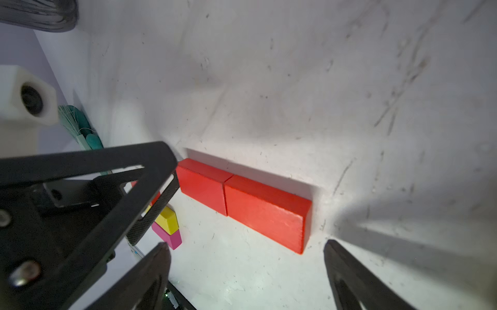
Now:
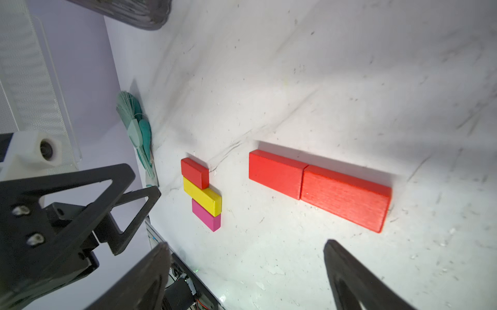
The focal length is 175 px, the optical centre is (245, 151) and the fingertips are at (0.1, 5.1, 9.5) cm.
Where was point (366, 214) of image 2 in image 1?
[287, 234]
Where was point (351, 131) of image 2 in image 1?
[270, 136]
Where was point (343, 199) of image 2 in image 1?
[263, 216]
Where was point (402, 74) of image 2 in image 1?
[306, 62]
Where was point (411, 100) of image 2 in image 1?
[321, 95]
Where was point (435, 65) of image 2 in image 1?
[337, 42]
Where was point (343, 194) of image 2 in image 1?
[262, 211]
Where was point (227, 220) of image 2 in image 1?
[186, 236]
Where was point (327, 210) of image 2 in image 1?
[253, 228]
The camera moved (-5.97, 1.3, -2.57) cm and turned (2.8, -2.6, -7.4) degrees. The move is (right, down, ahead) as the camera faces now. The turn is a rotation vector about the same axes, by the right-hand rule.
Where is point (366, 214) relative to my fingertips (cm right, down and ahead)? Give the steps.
In image 1: (287, 234)
Lens distortion: small
With the camera's turn undone = (287, 234) rotated by (-2.8, 2.6, 7.4) degrees = (285, 251)
Shift in x = 285 - 366 = -81 px
Pixels from centre = 285 - 245 = 40 px
Depth = (focal length * move right - pixels from centre * move ahead) / shift = (175 * (-5.97) - 40 * (-2.57)) / (-81) = (-1044.75 - (-102.8)) / (-81) = -941.95 / (-81) = 11.6 cm
Right of the camera: about 8.1 cm
Down from the camera: about 3.9 cm
Offset = (right, down, depth) - fingertips = (8.1, 3.9, 11.6) - (0.1, 5.1, 9.5) = (8.0, -1.2, 2.1) cm
Is that point where the fingertips would close? no
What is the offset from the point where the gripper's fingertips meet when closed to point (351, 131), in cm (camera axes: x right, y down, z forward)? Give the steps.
In image 1: (270, 136)
Lens distortion: small
With the camera's turn undone = (270, 136) rotated by (-2.8, 2.6, 7.4) degrees = (279, 148)
Shift in x = 279 - 351 = -72 px
Pixels from centre = 279 - 245 = 34 px
Depth = (focal length * move right - pixels from centre * move ahead) / shift = (175 * (-5.97) - 34 * (-2.57)) / (-72) = (-1044.75 - (-87.38)) / (-72) = -957.37 / (-72) = 13.3 cm
Right of the camera: about 8.2 cm
Down from the camera: about -1.4 cm
Offset = (right, down, depth) - fingertips = (8.2, -1.4, 13.3) - (0.1, 5.1, 9.5) = (8.1, -6.5, 3.8) cm
Is that point where the fingertips would close? no
